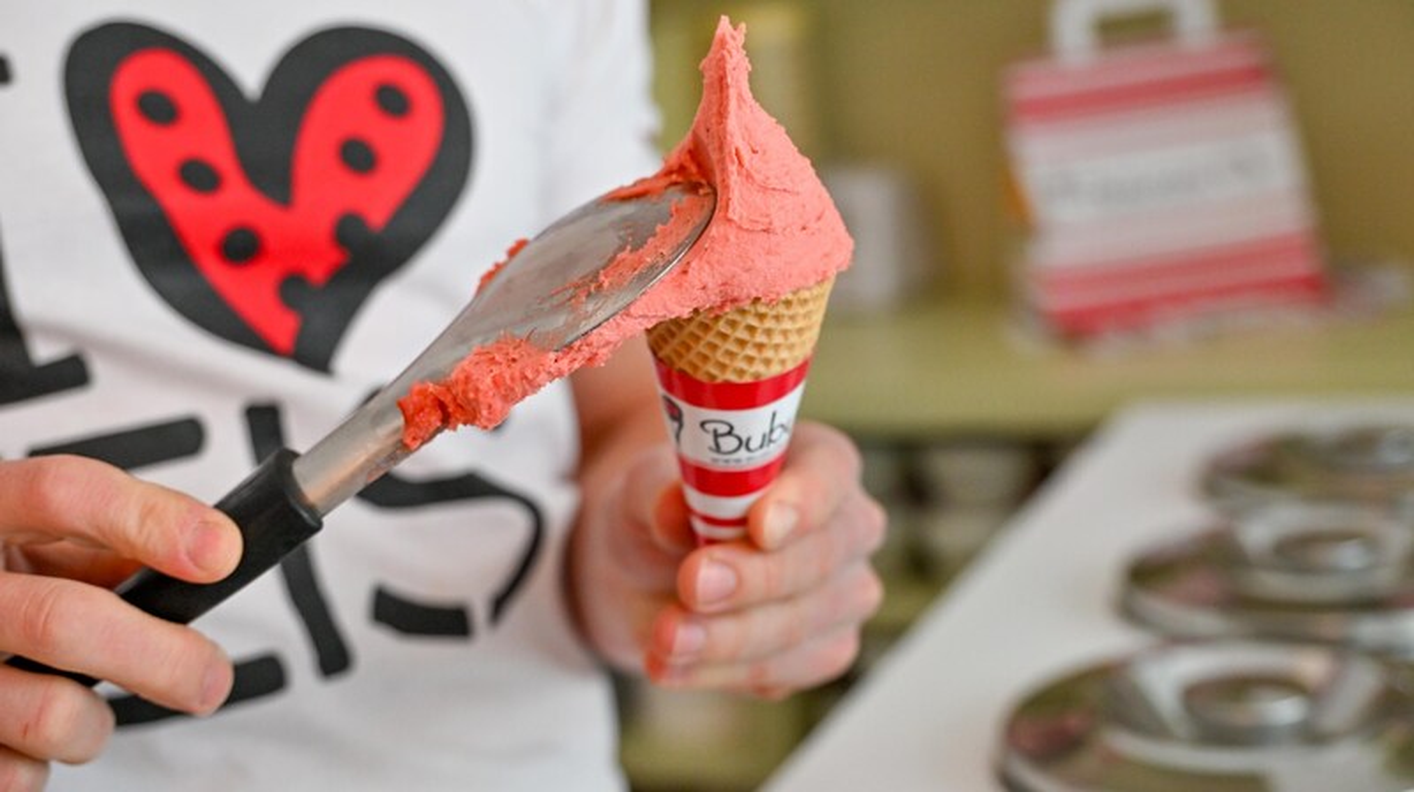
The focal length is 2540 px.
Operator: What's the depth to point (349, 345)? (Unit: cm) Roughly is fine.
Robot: Maybe 98 centimeters.
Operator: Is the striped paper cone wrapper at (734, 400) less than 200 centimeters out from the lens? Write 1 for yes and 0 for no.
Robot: 1
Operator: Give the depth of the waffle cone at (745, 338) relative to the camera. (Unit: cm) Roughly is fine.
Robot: 76 centimeters.
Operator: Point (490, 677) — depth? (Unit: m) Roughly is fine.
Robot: That's 1.01 meters.
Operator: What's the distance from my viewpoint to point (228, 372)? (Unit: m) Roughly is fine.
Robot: Somewhere near 0.94 meters.
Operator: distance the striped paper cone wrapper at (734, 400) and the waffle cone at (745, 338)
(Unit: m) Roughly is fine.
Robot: Just about 0.02 meters.
